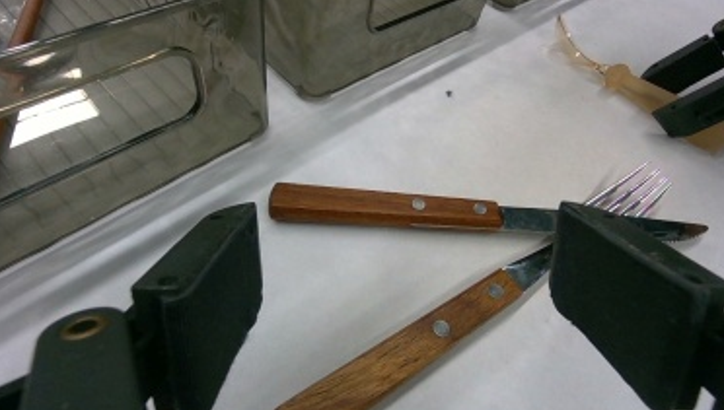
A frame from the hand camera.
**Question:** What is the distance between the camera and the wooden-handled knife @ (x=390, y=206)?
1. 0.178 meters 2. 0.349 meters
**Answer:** 1

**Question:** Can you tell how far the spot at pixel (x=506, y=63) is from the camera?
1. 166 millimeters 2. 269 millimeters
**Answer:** 2

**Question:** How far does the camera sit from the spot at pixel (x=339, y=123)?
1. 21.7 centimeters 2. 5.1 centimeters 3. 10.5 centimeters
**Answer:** 1

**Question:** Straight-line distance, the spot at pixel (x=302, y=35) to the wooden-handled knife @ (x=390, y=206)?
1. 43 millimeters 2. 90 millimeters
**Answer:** 2

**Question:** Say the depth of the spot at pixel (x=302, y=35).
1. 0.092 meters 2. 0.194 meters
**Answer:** 2

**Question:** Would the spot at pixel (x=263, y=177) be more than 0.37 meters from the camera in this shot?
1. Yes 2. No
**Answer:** 2

